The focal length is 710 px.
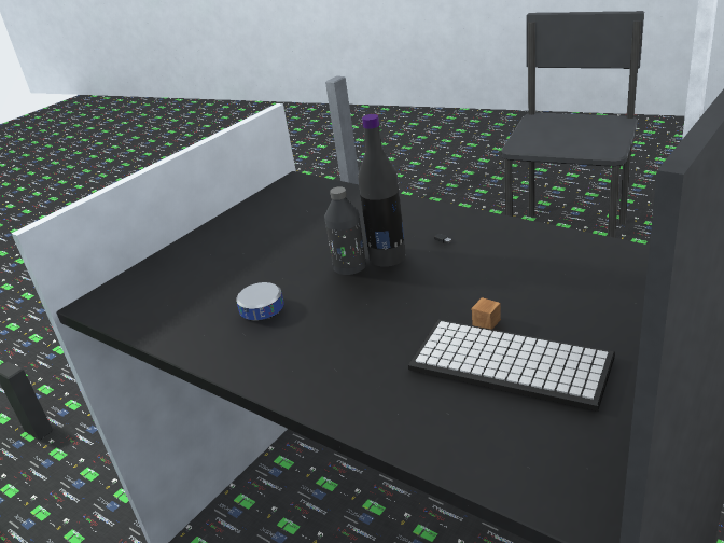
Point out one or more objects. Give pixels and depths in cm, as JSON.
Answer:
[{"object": "keyboard", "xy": [515, 363], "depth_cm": 111.2}, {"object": "cube", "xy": [486, 314], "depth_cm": 120.5}, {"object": "bottle", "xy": [344, 234], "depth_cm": 138.4}]

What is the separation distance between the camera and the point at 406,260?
145.1 cm

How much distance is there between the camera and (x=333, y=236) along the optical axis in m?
1.39

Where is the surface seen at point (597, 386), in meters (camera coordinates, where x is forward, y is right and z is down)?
(1.048, 0.349, 0.170)

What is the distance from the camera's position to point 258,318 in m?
1.33

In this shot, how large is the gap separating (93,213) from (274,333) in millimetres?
480

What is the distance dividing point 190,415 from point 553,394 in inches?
42.05

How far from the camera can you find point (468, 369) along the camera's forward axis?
1116mm

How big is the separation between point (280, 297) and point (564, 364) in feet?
1.75

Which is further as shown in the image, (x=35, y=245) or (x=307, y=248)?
(x=307, y=248)

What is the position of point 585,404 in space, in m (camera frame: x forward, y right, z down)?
(1.026, 0.325, 0.193)

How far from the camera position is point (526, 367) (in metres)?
1.10

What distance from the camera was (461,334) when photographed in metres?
1.19

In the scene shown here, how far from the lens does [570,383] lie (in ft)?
3.47

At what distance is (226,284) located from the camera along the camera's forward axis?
1458 millimetres

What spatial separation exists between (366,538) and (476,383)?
0.86 meters

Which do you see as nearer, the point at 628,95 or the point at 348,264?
the point at 348,264

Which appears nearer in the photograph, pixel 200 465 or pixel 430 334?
pixel 430 334
